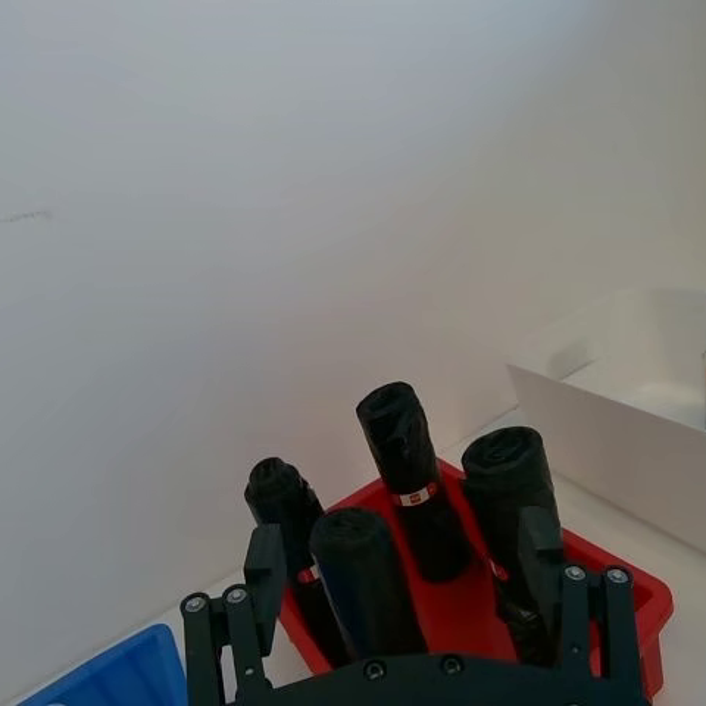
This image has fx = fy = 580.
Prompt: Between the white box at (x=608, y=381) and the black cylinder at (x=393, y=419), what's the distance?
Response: 31.9 cm

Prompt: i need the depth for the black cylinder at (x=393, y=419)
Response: 39.5 cm

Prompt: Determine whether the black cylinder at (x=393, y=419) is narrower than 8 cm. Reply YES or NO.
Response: YES

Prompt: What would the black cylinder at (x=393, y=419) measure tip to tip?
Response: 15.9 cm

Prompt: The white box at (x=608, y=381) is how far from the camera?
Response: 61.2 cm

